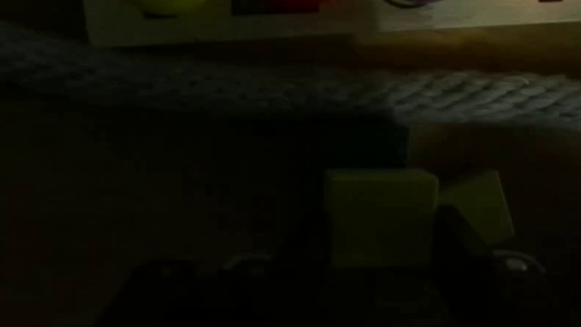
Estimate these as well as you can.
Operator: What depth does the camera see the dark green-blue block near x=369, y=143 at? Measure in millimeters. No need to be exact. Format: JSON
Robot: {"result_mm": 178}
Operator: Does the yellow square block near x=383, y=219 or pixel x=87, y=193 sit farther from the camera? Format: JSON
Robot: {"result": "pixel x=87, y=193"}
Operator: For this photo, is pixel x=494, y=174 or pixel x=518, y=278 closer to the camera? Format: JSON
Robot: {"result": "pixel x=518, y=278"}
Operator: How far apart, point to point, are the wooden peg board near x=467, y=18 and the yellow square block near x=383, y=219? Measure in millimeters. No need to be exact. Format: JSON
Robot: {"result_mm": 78}
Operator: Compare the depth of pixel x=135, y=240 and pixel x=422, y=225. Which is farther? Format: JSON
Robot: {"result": "pixel x=135, y=240"}
